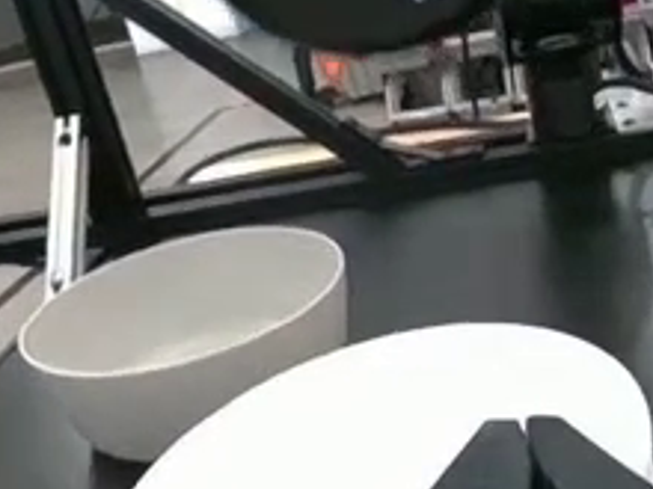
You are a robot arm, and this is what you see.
- front-most of pixel (176,208), pixel (446,244): Pixel (446,244)
- viewer distance to pixel (105,244): 0.759 m
- pixel (292,182) z-depth: 0.756 m
- pixel (327,232) depth (from camera): 0.678 m
- measured distance pixel (292,182) to pixel (16,259): 0.238 m
